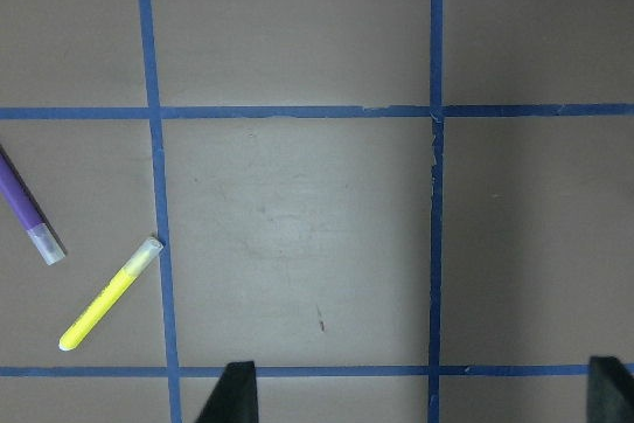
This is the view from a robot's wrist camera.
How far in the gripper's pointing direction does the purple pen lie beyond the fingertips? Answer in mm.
Approx. 306 millimetres.
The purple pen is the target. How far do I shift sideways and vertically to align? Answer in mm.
Approximately 329 millimetres left and 14 millimetres up.
